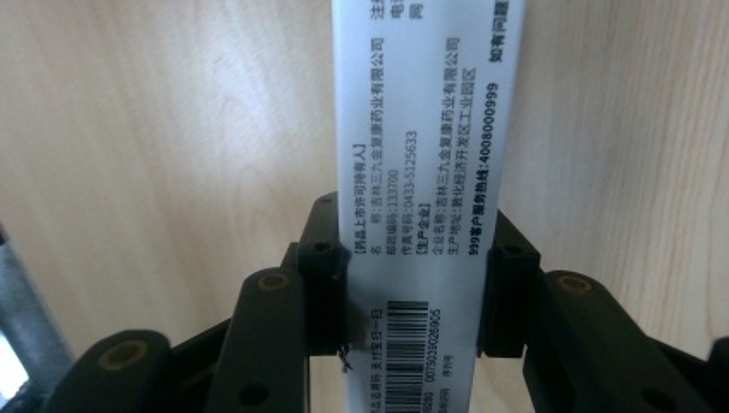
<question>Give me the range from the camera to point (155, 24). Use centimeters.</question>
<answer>That's 14.3 cm.</answer>
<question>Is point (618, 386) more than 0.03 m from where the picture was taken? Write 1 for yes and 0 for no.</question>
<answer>1</answer>
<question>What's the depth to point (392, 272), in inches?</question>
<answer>The camera is 3.0 in from point (392, 272).</answer>
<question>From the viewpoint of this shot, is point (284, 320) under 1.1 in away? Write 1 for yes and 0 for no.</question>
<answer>0</answer>
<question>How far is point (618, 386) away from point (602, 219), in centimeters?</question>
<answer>I'd say 14.8 cm.</answer>
